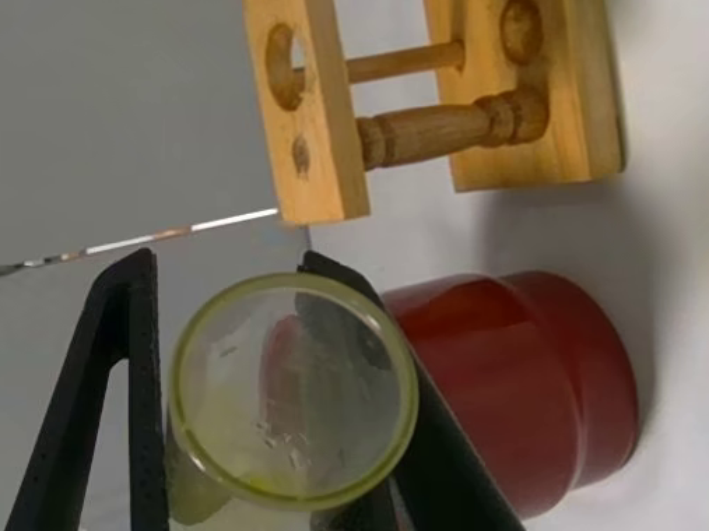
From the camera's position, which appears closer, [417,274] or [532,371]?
[532,371]

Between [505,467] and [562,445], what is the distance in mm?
19

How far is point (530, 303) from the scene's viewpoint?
0.283m

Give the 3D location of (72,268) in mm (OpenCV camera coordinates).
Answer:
(-134, 1, 415)

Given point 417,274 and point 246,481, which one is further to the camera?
point 417,274

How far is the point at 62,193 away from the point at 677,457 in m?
0.277

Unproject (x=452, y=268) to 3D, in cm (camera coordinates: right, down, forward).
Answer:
(3.5, 0.2, 35.9)

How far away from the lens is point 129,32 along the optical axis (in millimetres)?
423

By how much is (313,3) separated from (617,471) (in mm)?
170

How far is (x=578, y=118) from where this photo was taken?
264 mm

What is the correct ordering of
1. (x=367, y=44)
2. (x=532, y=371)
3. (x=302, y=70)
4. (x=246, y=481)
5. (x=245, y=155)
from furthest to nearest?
1. (x=245, y=155)
2. (x=367, y=44)
3. (x=532, y=371)
4. (x=302, y=70)
5. (x=246, y=481)

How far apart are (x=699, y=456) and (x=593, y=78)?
0.107 metres

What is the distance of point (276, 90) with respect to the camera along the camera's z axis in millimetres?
250

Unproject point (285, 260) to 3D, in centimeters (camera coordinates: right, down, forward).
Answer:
(-3.6, -0.2, 46.7)

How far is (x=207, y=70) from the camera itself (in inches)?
17.41

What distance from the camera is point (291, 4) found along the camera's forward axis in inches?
9.01

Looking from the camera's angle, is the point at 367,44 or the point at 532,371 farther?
the point at 367,44

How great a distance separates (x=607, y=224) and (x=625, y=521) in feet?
0.314

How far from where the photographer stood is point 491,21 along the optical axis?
286 mm

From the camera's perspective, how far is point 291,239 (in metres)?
0.467

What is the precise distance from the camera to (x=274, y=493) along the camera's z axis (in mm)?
87

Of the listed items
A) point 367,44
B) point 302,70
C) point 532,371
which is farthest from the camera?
point 367,44
